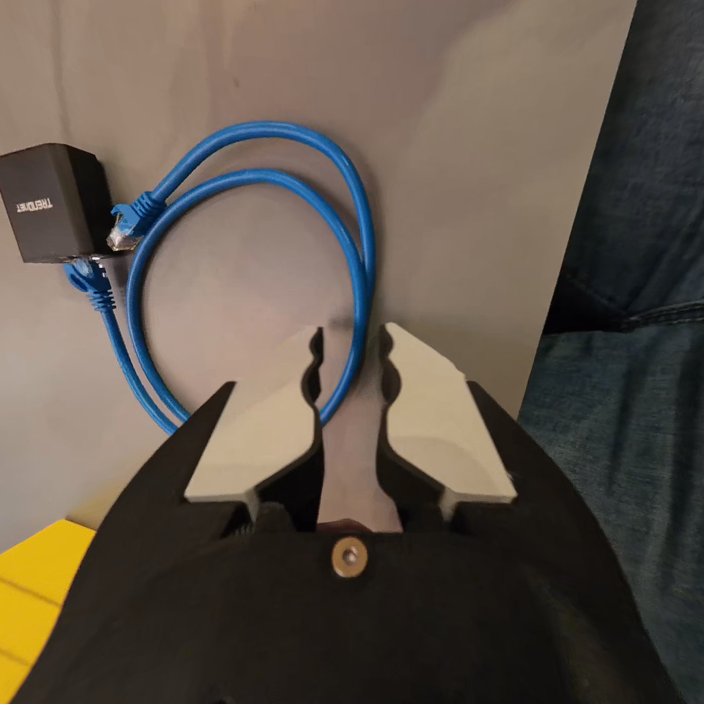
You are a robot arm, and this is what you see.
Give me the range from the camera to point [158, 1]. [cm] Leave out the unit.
13.1
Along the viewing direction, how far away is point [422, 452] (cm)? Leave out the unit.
7.1
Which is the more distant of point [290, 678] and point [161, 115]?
point [161, 115]
